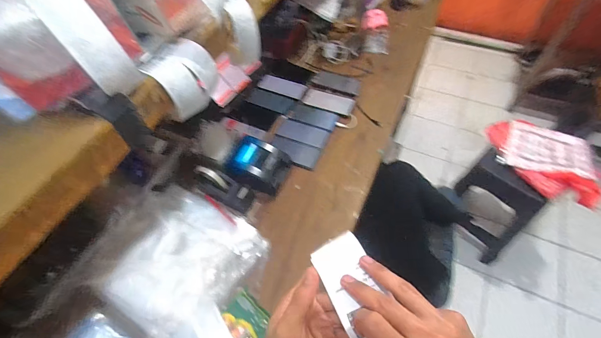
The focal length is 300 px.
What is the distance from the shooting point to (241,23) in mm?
613

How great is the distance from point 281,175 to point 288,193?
5.5 cm

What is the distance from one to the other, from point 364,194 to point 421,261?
20.03 inches

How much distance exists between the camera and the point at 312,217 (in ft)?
2.467

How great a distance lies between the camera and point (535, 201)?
3.607 feet

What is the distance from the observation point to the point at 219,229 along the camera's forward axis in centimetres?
72.4

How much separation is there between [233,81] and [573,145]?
1303 mm

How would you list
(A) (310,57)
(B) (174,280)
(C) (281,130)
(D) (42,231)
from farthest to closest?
(A) (310,57) → (C) (281,130) → (B) (174,280) → (D) (42,231)

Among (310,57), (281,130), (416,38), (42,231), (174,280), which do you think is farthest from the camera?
(416,38)

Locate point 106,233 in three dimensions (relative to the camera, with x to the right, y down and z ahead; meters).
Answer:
(-0.438, 0.144, 0.670)

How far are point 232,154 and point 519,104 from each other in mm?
1929

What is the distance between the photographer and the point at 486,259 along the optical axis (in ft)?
4.623

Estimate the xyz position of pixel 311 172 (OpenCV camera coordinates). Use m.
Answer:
(0.030, 0.009, 0.854)

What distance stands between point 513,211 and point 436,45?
140.1 cm

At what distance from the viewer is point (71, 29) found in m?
0.383

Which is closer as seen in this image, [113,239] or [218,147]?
[113,239]

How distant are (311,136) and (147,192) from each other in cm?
48.5

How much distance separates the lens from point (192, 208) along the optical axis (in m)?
0.760

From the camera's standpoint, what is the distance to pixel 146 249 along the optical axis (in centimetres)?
65.8

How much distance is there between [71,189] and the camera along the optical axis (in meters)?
0.420

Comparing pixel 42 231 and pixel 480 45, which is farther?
pixel 480 45

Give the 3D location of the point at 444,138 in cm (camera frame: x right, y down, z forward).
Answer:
(87.5, -18.5, 180.6)

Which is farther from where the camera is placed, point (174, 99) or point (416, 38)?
point (416, 38)
